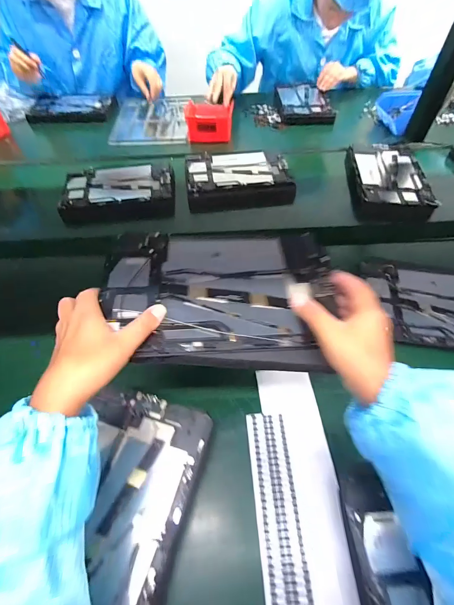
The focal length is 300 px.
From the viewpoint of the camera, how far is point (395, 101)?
89.1cm

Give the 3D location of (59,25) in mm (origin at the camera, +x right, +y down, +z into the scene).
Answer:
(-516, -855, 910)

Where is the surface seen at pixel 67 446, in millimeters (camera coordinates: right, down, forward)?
(-111, 100, 206)

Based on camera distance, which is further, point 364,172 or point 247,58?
point 247,58

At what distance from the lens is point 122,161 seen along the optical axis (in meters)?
0.803

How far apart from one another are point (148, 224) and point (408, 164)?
24.82 inches

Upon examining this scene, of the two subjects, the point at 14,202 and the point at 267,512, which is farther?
the point at 14,202

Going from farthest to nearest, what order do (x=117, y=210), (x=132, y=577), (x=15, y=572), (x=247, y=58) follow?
(x=247, y=58), (x=117, y=210), (x=132, y=577), (x=15, y=572)

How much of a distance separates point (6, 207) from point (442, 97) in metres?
1.503

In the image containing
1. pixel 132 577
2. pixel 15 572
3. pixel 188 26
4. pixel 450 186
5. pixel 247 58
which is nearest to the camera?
pixel 15 572

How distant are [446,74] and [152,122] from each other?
754 millimetres

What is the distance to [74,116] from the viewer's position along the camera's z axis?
2.927ft

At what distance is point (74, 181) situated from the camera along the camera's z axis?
698 mm

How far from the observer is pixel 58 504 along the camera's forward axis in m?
0.195

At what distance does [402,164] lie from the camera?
2.360 ft

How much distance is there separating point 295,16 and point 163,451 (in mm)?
1208

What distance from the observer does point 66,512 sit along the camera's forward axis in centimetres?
19.9

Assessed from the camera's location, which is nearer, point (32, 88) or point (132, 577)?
point (132, 577)

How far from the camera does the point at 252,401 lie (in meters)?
0.402

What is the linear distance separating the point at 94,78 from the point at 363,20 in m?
0.873

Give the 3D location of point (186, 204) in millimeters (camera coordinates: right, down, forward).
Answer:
(-91, -222, 669)

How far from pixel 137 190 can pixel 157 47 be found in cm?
72.9

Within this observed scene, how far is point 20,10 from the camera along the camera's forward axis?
882mm
